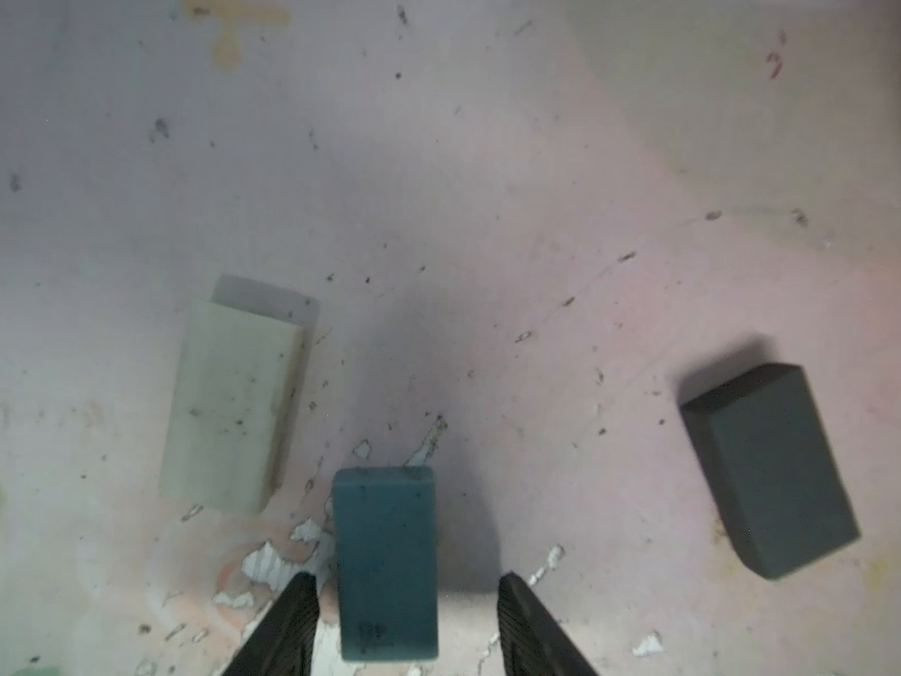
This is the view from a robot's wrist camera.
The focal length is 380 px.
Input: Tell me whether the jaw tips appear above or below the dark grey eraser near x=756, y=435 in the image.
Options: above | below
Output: below
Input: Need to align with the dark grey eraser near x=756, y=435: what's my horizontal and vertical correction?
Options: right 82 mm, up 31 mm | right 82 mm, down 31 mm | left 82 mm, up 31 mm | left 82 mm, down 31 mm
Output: right 82 mm, up 31 mm
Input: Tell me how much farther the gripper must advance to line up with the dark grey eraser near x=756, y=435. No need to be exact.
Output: 10 mm.
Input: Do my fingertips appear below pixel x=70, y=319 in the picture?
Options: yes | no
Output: yes
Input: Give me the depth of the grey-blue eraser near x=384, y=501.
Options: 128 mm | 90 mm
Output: 90 mm
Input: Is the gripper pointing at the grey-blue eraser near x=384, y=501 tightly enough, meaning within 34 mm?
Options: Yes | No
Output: Yes
